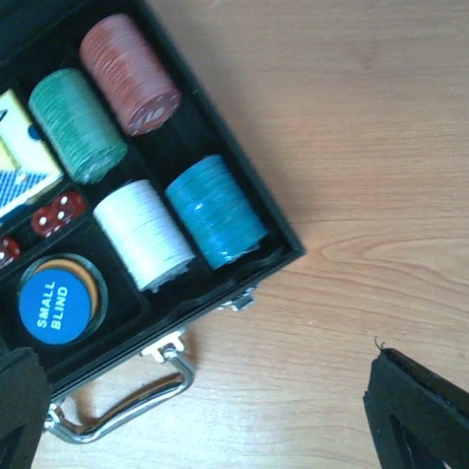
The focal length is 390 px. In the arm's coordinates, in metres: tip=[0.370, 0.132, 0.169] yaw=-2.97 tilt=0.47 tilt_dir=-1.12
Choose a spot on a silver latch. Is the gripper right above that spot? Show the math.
Silver latch: at (244, 301)
Going straight down, the gripper lands at: (236, 291)
Gap right in the picture ≈ 0.004 m
Gap up in the picture ≈ -0.006 m
Picture right, in the arm's axes = (cos(yaw), sin(yaw)) = (cos(-2.97), sin(-2.97)) = (-0.985, -0.171)
Picture up, in the arm's axes = (-sin(yaw), cos(yaw)) = (0.171, -0.985)
Move = gap right × picture right + gap up × picture up = 0.004 × (-0.985, -0.171) + (-0.006) × (0.171, -0.985) = (-0.005, 0.005) m
Target = tip + move = (0.370, 0.132) + (-0.005, 0.005) = (0.365, 0.137) m
Length of the move = √((-0.005)² + 0.005²) = 0.007 m
Lined up (within 0.02 m)? 0.007 < 0.02, so yes
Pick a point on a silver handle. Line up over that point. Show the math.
Silver handle: at (151, 397)
Going straight down, the gripper lands at: (236, 291)
Gap right in the picture ≈ -0.058 m
Gap up in the picture ≈ -0.076 m
Picture right, in the arm's axes = (cos(yaw), sin(yaw)) = (cos(-2.97), sin(-2.97)) = (-0.985, -0.171)
Picture up, in the arm's axes = (-sin(yaw), cos(yaw)) = (0.171, -0.985)
Move = gap right × picture right + gap up × picture up = -0.058 × (-0.985, -0.171) + (-0.076) × (0.171, -0.985) = (0.044, 0.085) m
Target = tip + move = (0.370, 0.132) + (0.044, 0.085) = (0.414, 0.217) m
Length of the move = √(0.044² + 0.085²) = 0.096 m
Lined up already (within 0.02 m)? 0.096 ≥ 0.02, so no
